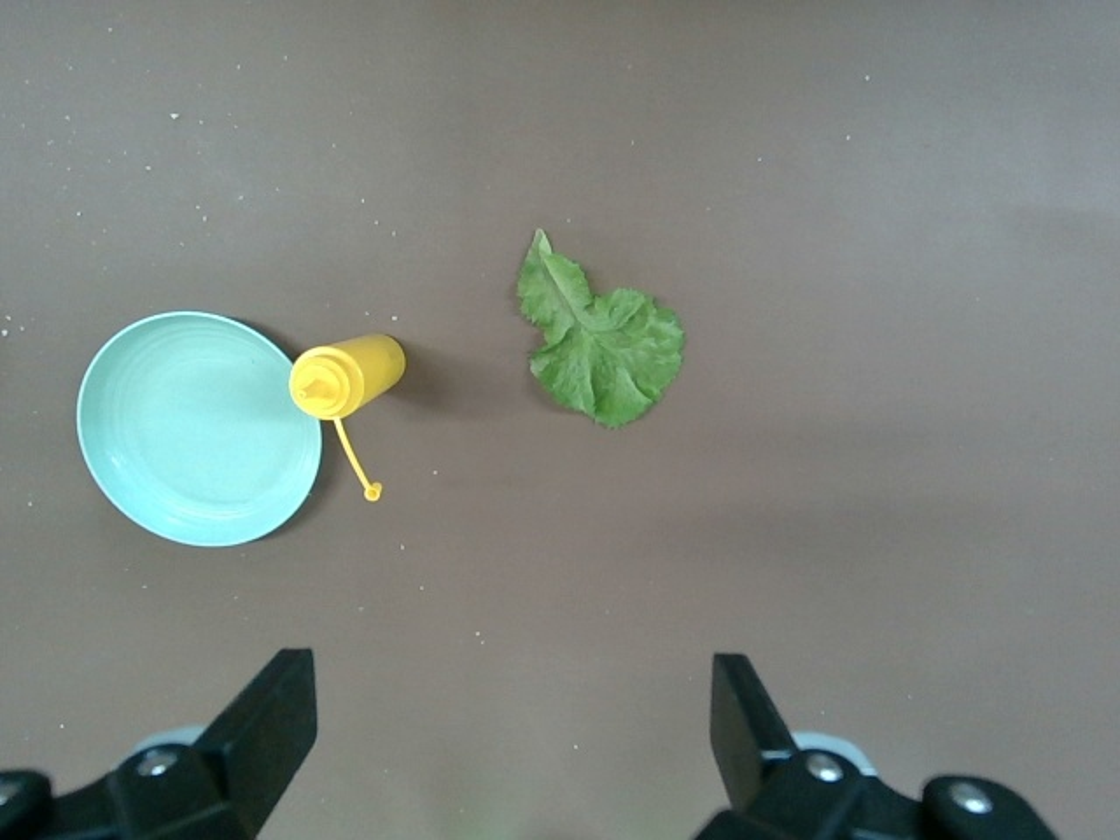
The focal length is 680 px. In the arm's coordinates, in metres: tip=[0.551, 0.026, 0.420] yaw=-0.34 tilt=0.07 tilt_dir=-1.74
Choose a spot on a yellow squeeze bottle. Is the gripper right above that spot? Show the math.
Yellow squeeze bottle: at (336, 377)
Spot straight below the gripper: (541, 403)
Error right in the image ~ -0.124 m
Error up in the image ~ 0.042 m
Image right, in the arm's axes = (cos(yaw), sin(yaw)) = (cos(-0.34), sin(-0.34)) = (0.943, -0.333)
Image up, in the arm's axes = (-sin(yaw), cos(yaw)) = (0.333, 0.943)
Move = error right * image right + error up * image up = -0.124 * (0.943, -0.333) + 0.042 * (0.333, 0.943) = (-0.103, 0.081) m
Goal = tip + move = (0.551, 0.026) + (-0.103, 0.081) = (0.448, 0.107) m
Distance to move = sqrt((-0.103)**2 + 0.081**2) = 0.131 m
Lined up (within 0.02 m)? 0.131 >= 0.02, so no
